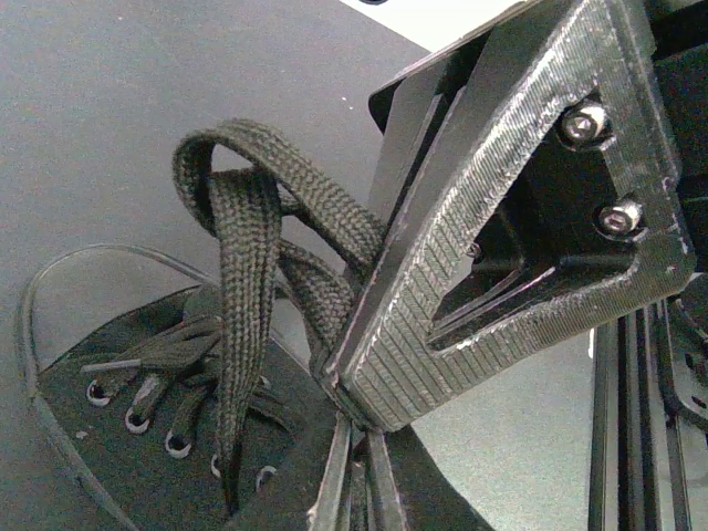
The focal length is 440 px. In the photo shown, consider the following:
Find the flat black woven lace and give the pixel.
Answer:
[238,299]

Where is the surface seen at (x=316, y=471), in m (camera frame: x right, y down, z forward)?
(-0.005, 0.028, 0.060)

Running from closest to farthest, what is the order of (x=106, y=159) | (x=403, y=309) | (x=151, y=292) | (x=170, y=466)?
(x=403, y=309) → (x=170, y=466) → (x=151, y=292) → (x=106, y=159)

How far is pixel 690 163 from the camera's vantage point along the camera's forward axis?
82 millimetres

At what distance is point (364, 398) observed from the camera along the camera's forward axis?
0.066m

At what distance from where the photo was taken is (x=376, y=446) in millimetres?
68

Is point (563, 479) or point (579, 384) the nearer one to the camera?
point (563, 479)

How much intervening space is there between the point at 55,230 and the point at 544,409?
27.7 centimetres

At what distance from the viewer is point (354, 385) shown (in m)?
0.064

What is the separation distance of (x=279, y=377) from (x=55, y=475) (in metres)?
0.085

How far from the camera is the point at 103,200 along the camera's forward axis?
0.767ft

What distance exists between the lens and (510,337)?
75mm

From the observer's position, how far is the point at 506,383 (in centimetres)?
24.9

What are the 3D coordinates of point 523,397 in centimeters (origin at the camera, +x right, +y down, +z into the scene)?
(9.6, 7.3, 24.7)

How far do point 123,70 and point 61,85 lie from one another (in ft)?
0.152

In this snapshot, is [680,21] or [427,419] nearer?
[680,21]

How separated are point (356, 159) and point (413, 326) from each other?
28.6cm

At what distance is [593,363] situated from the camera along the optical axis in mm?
285
